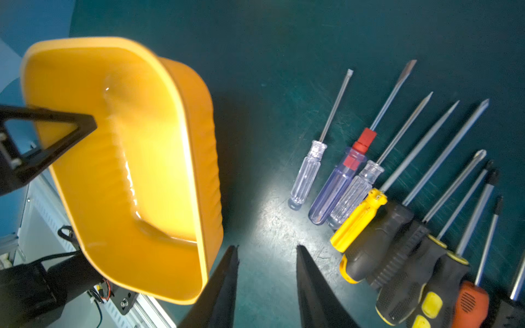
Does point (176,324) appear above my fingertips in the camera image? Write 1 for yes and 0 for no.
0
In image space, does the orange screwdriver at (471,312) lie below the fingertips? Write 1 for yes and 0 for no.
1
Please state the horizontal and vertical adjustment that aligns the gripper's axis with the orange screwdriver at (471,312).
right by 17.1 cm; down by 8.5 cm
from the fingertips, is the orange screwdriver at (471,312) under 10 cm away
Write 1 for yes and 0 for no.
0
